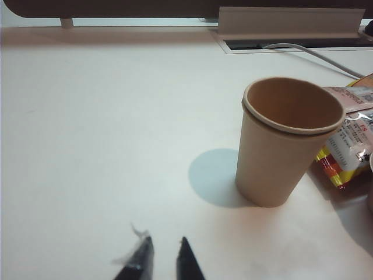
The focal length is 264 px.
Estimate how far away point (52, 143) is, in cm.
29.1
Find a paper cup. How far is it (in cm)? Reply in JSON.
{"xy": [288, 140], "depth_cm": 18.0}
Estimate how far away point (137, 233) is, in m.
0.217
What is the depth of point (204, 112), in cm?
35.7
